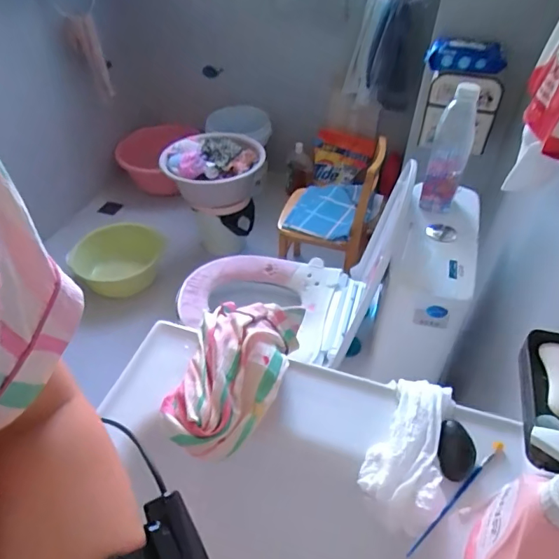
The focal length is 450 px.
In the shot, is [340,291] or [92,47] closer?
[340,291]

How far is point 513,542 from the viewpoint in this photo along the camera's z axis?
0.335 m

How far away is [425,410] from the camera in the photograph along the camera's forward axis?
49.7cm

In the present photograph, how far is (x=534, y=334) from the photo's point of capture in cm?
44.0

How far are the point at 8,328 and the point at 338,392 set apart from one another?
384 millimetres

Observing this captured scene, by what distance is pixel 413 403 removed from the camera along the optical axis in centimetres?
50.7

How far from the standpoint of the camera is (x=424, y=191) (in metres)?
0.925

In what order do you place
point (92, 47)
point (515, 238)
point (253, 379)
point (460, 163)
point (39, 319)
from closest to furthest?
point (39, 319) → point (253, 379) → point (460, 163) → point (515, 238) → point (92, 47)

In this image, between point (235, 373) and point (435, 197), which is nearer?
point (235, 373)

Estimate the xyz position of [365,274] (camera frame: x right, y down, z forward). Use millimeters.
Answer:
(228, -12, 1211)

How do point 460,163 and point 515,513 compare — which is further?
point 460,163

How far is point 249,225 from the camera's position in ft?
6.282

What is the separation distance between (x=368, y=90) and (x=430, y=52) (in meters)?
0.718

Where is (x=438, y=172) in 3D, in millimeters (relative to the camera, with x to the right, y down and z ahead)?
(317, -214, 910)

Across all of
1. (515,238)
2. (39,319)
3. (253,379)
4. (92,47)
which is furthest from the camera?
(92,47)

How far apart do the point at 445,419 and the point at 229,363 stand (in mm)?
248

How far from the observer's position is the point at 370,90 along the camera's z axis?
1.825m

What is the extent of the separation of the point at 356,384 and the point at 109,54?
255.8 centimetres

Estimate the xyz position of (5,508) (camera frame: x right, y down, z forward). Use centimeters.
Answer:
(-17.8, 14.9, 29.5)

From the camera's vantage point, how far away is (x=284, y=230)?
164.0cm

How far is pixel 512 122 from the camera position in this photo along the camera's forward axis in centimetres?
117.3

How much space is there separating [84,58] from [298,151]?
1023mm

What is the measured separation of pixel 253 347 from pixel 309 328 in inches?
29.38
